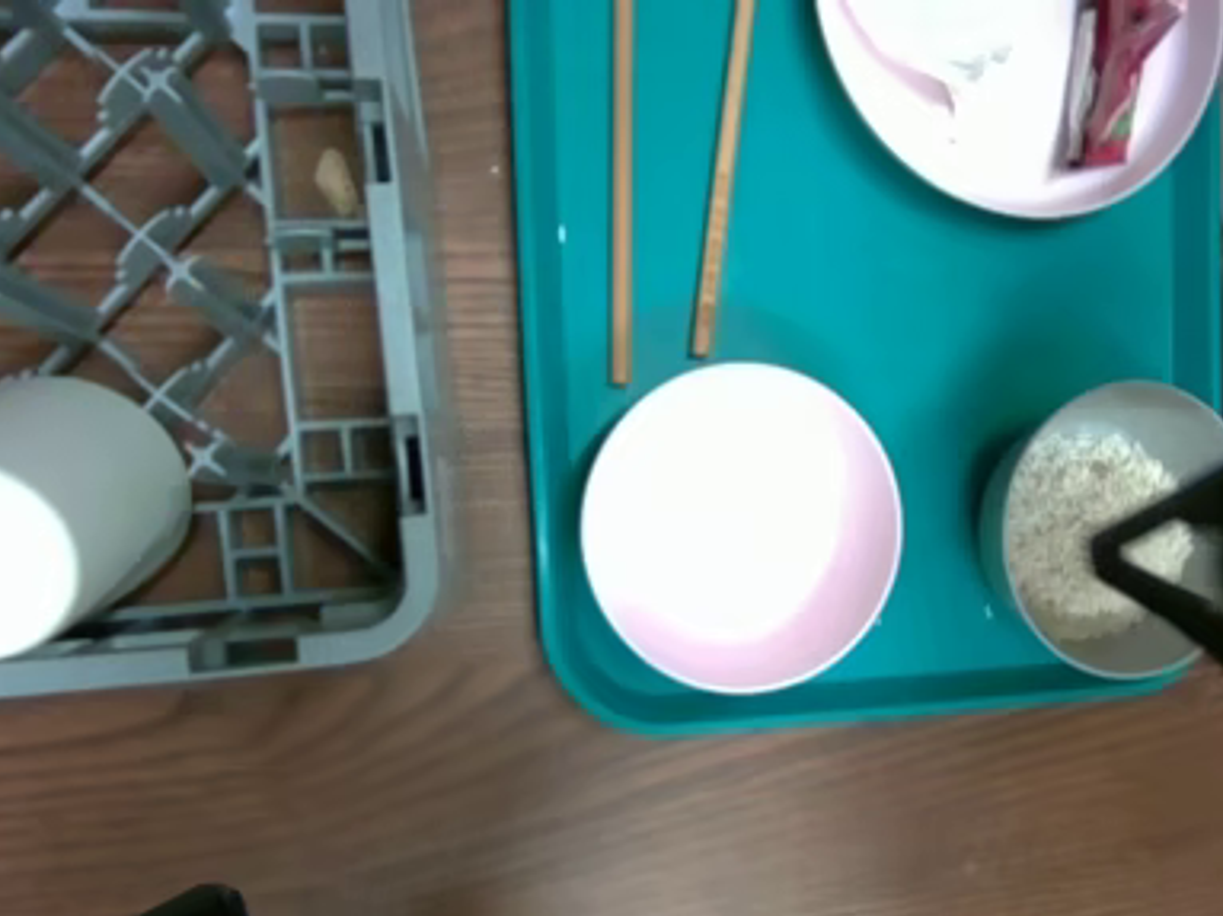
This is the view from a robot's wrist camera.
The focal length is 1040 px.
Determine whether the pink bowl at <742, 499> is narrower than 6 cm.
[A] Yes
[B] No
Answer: [B]
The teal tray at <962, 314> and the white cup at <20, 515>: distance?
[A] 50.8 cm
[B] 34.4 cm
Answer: [B]
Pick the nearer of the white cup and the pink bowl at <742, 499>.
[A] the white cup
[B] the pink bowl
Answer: [A]
